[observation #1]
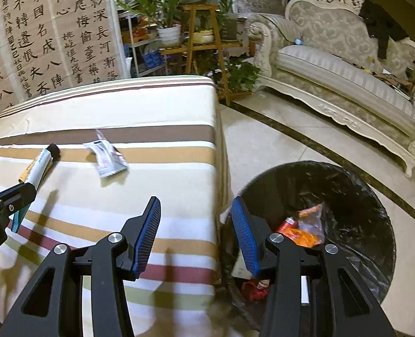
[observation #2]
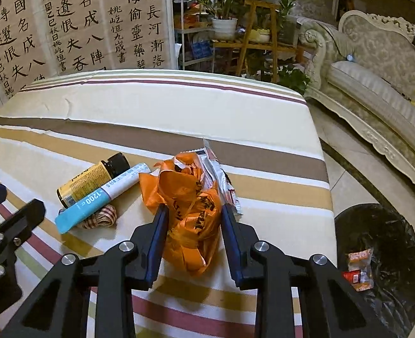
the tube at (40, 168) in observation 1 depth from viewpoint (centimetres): 14
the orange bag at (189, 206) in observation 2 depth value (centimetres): 11
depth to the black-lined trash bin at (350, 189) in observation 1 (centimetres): 26
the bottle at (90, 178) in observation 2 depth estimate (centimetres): 14
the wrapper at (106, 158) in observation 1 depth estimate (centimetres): 17
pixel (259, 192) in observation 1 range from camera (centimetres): 27
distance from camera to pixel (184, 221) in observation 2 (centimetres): 11
